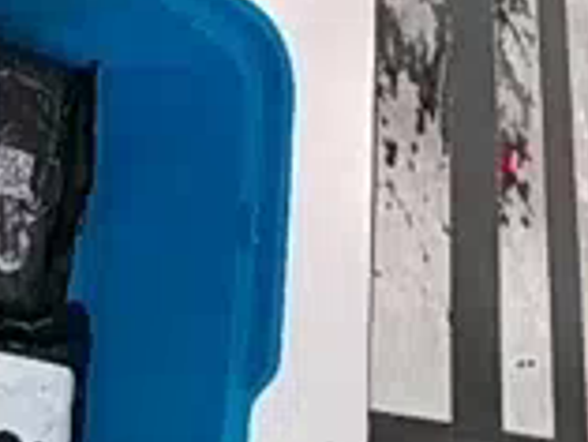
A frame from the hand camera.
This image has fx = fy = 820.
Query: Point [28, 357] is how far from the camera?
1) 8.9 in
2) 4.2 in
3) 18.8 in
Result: 1
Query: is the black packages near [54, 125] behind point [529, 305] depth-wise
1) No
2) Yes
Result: 1
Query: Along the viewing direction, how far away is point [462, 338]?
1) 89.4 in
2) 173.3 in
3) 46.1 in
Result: 1
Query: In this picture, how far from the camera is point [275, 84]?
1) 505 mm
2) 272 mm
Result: 2
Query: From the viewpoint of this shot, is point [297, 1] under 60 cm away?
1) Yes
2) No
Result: 1
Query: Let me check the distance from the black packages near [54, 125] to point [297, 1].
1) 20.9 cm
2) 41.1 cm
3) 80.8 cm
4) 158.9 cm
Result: 1
